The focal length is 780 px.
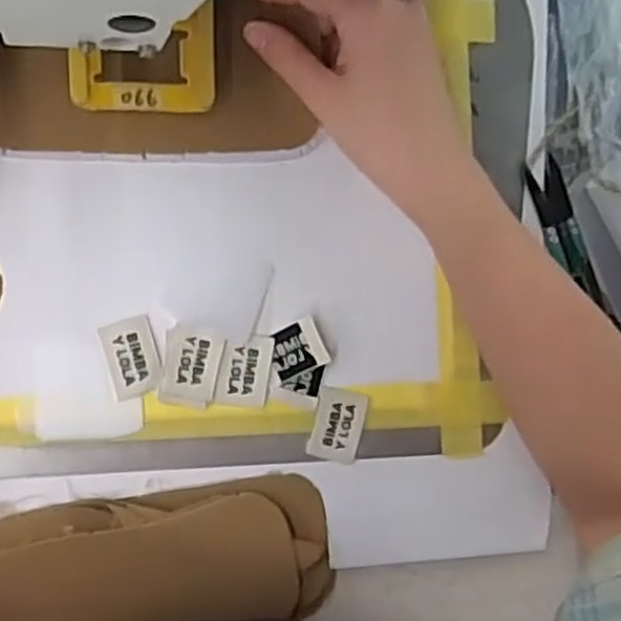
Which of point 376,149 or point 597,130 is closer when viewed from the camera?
point 376,149

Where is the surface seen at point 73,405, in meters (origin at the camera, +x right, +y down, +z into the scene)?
(-0.122, 0.049, 0.391)

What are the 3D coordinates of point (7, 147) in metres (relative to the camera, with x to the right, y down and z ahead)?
(-0.152, -0.081, 0.387)

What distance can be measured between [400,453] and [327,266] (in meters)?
0.112

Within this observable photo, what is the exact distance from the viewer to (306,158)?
42.9 centimetres

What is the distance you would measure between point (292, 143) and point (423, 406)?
16.2cm

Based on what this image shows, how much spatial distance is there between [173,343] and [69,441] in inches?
2.90

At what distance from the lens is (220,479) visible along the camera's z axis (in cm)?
40.9

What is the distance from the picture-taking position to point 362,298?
1.432 feet

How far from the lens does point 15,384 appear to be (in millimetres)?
385

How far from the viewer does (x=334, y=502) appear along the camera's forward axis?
0.427m

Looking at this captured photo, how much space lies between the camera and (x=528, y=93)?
0.468m

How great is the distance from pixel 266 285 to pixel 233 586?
16.2 cm

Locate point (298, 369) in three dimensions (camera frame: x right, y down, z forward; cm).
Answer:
(-0.7, 3.2, 41.8)

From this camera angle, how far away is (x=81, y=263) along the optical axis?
39.3 cm

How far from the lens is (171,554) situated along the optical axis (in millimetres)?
384

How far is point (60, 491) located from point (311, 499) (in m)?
0.134

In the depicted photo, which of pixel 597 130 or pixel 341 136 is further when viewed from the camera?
pixel 597 130

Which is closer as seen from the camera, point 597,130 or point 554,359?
point 554,359

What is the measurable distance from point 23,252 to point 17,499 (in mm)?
126

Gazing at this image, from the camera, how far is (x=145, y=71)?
40.9 centimetres
